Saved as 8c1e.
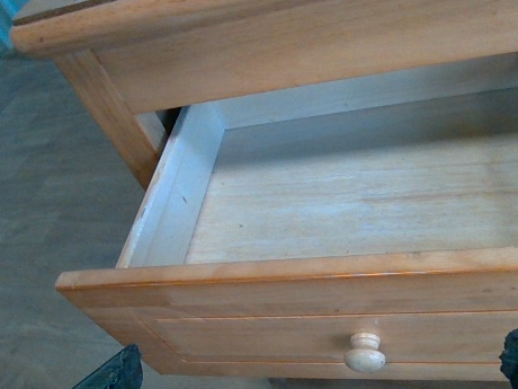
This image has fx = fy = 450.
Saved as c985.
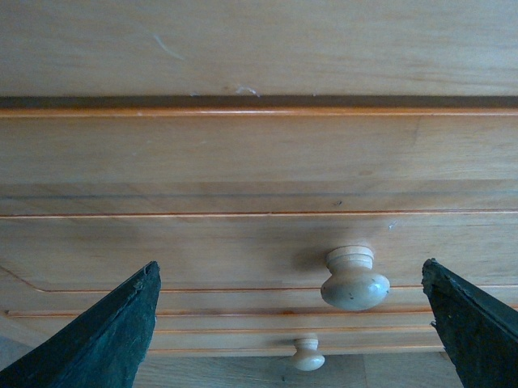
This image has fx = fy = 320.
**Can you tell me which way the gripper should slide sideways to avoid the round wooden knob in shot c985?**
left

